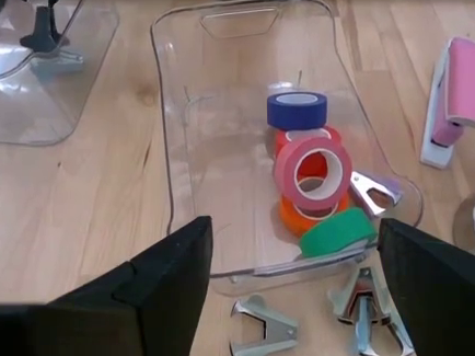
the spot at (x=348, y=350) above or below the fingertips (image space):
below
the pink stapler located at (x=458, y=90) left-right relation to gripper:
right
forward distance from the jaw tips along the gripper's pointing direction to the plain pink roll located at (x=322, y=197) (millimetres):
173
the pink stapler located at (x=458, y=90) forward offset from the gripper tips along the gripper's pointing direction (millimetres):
249
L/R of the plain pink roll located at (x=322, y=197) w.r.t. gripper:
right
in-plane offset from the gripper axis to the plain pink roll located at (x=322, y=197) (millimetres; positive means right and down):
[36, 67]
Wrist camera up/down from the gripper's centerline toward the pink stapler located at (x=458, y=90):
up
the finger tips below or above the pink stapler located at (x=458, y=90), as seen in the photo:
below
